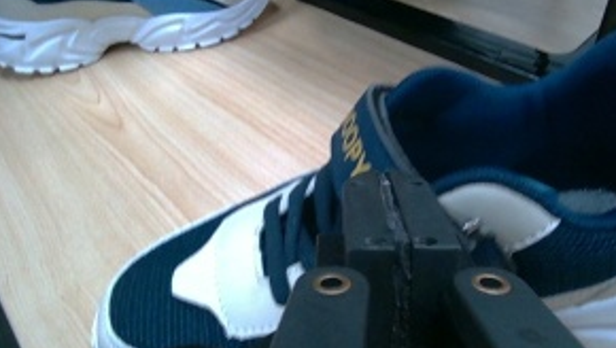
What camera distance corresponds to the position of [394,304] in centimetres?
7.7

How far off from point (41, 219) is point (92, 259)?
50 mm

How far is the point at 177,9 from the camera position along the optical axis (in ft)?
1.15

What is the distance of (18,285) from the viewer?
0.23 m

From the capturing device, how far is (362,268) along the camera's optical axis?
77 millimetres

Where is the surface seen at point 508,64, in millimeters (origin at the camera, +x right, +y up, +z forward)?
(122, 66, 272)

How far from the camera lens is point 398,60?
31.3cm

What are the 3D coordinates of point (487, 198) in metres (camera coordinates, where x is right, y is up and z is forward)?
(0.044, -0.006, 0.109)

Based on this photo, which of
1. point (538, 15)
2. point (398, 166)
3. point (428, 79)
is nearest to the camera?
point (398, 166)

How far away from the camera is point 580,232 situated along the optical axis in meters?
0.11

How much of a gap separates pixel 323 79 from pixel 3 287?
214mm

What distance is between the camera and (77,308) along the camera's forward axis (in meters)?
0.22

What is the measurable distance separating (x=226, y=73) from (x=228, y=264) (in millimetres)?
211

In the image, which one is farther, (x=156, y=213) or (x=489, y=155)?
(x=156, y=213)

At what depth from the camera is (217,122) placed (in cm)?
29.7

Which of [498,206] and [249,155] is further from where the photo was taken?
[249,155]

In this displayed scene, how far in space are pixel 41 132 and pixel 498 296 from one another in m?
0.33
